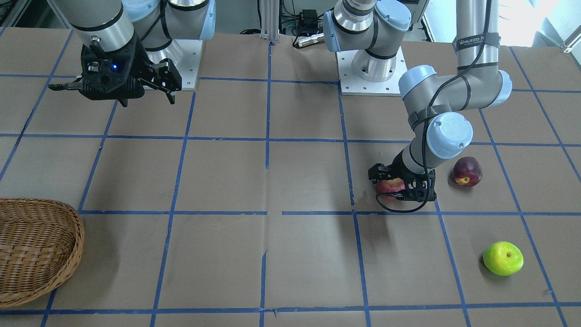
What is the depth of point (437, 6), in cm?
261.9
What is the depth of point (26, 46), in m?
1.118
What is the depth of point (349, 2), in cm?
82.5
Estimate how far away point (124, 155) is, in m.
0.921
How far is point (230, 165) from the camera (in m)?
0.923
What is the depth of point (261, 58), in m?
1.144
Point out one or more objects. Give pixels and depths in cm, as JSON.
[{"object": "aluminium frame post", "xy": [269, 9], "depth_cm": 109.0}, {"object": "green apple", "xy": [502, 258], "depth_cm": 75.8}, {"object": "woven wicker basket", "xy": [41, 241], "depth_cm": 77.0}]
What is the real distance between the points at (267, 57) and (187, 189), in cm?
57.1
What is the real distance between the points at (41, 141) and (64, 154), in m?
0.094
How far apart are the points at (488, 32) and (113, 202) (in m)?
0.955
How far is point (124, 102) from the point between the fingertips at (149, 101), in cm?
4.5
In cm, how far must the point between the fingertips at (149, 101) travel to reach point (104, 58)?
17.7
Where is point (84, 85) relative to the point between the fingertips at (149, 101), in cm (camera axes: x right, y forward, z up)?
-1.4, -17.6, -1.4
